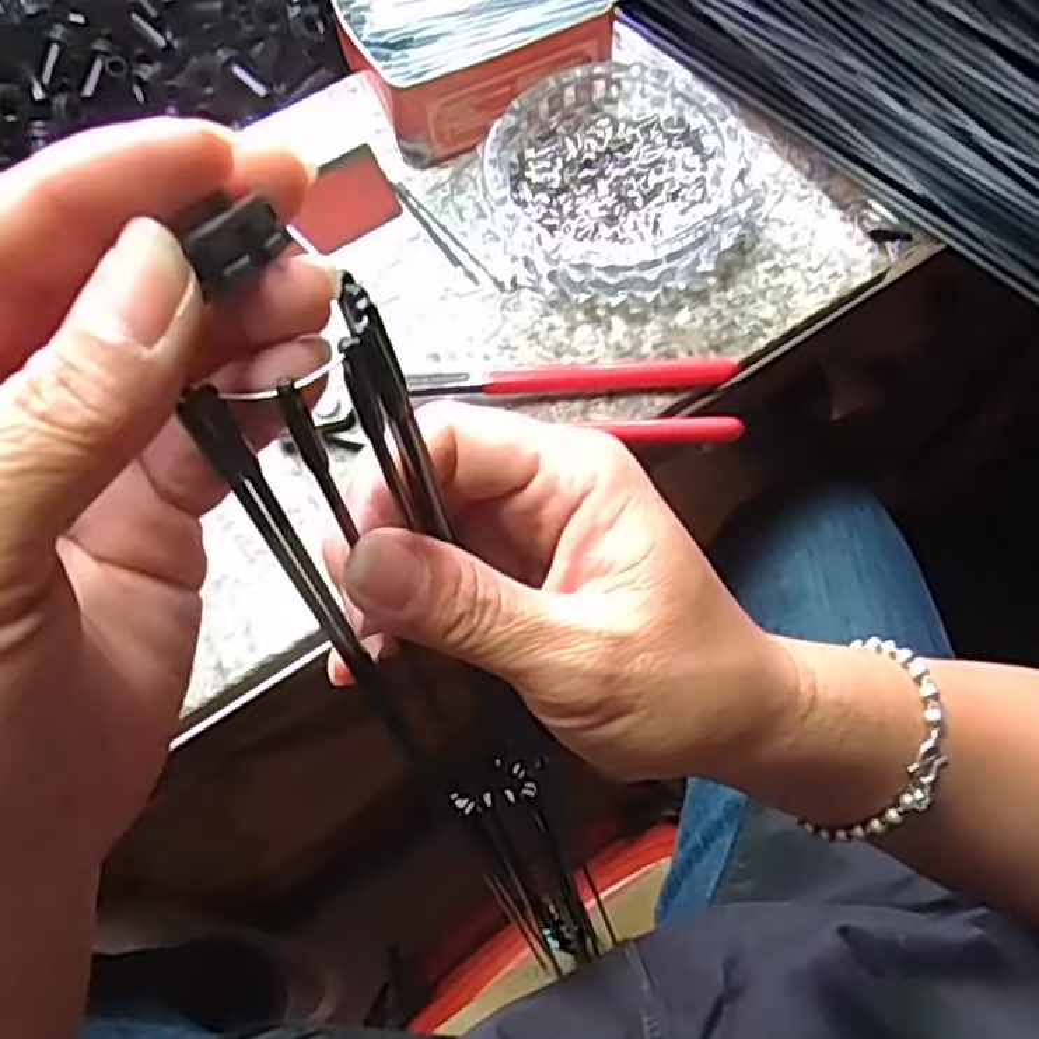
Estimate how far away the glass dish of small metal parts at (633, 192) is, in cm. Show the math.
Endpoints: (481, 174), (750, 174)
Physical span ≈ 12.7 cm
Apparent span = 750 - 481 = 269 px
Focal length ≈ 900 px
Depth = focal length · physical span / apparent span = 900 · 12.7 / 269 = 42.5 cm
